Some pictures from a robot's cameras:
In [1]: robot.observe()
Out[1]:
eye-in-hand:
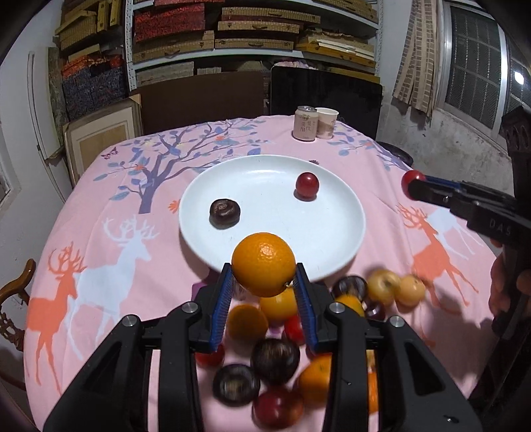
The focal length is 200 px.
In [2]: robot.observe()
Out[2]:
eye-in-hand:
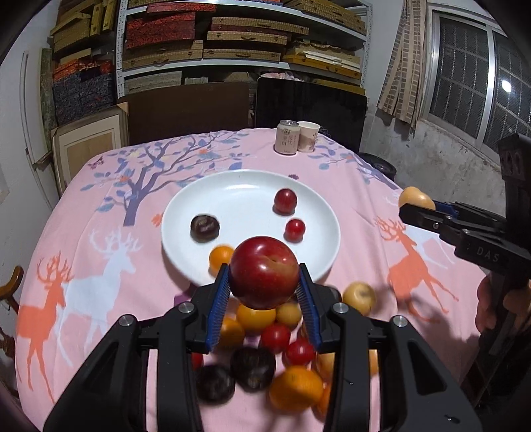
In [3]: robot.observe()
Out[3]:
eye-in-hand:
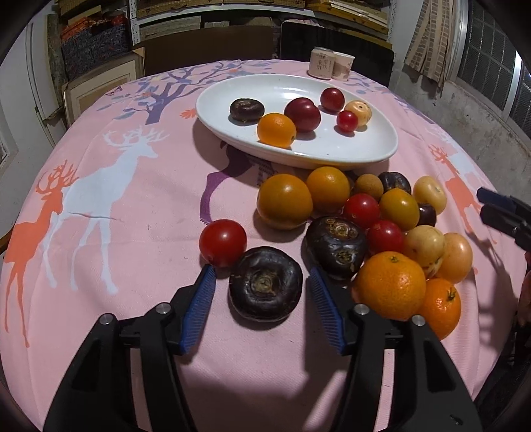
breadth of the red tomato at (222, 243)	0.027 m
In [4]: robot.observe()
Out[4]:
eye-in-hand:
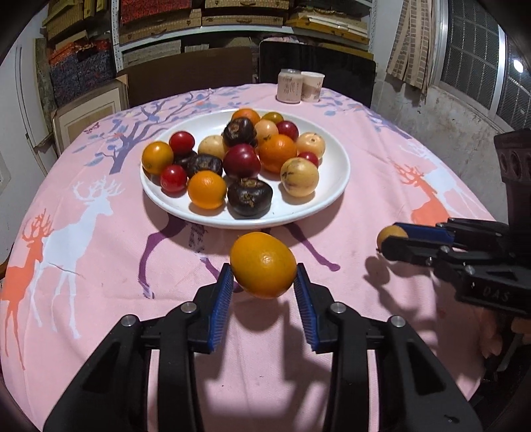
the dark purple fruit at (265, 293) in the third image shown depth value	0.098 m
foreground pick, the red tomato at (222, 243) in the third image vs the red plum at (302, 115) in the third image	The red tomato
